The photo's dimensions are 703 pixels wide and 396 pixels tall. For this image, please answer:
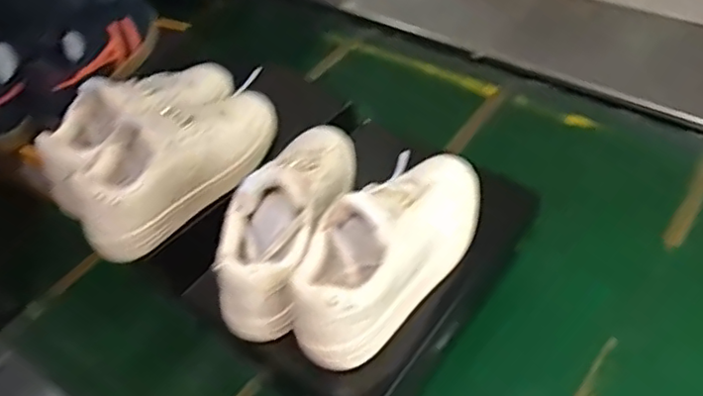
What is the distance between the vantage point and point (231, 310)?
22.00 inches

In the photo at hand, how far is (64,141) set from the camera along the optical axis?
0.69 metres

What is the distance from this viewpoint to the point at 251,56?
1.00 metres

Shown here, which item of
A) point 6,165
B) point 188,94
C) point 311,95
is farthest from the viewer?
point 311,95

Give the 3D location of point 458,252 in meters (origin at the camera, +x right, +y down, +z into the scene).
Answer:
(0.108, 0.055, 0.627)

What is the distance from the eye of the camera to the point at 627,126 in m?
0.89

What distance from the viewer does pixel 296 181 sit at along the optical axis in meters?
0.57

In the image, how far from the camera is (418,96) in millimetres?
1010

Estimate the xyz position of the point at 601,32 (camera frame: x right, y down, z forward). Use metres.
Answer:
(0.392, -0.260, 0.980)

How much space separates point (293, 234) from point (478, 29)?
2.352 ft

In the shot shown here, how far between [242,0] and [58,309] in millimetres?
558

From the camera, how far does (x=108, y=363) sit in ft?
2.43

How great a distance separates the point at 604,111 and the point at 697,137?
4.97 inches

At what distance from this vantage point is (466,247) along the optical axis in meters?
0.63

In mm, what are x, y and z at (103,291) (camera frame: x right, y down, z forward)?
(-297, 112, 748)

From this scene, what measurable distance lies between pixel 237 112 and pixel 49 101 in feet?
0.83

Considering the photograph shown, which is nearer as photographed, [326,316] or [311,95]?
[326,316]

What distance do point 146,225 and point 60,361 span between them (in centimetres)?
21.1

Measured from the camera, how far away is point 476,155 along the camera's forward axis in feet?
3.01

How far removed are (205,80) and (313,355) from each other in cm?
36.5

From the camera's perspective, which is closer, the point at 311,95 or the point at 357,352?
the point at 357,352

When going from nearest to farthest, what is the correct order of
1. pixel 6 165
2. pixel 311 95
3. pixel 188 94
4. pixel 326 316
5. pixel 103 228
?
pixel 326 316 < pixel 103 228 < pixel 188 94 < pixel 6 165 < pixel 311 95

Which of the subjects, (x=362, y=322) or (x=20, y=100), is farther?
(x=20, y=100)
